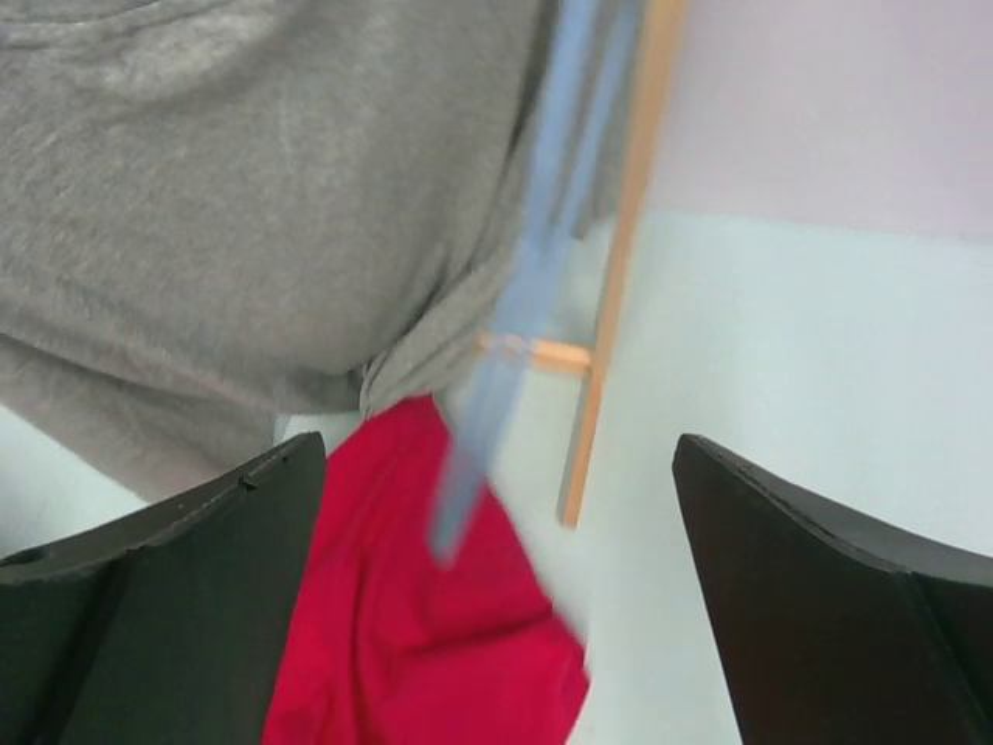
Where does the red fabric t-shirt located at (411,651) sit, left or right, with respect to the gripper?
left
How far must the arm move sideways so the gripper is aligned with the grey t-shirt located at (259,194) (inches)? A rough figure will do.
5 inches left
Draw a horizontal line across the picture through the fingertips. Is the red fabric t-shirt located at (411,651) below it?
yes
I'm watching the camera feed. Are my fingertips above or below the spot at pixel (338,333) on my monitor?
below
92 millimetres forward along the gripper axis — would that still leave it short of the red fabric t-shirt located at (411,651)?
no
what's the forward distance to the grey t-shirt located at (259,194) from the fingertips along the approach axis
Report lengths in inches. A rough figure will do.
7 inches
